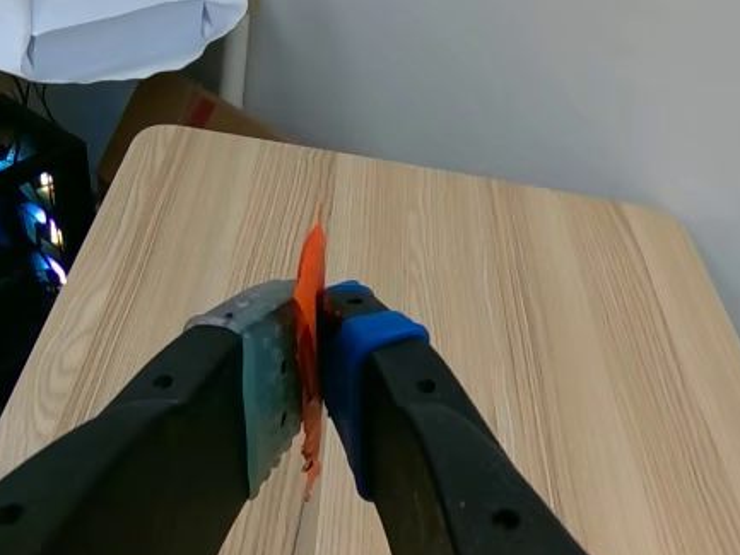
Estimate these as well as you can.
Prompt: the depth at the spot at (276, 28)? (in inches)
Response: 38.2

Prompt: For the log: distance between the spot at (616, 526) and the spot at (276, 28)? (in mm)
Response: 800

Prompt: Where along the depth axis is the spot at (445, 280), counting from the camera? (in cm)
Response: 60.6

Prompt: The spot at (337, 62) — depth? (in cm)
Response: 93.0

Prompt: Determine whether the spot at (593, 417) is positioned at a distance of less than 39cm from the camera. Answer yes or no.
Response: no

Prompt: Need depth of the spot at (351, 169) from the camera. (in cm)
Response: 69.9

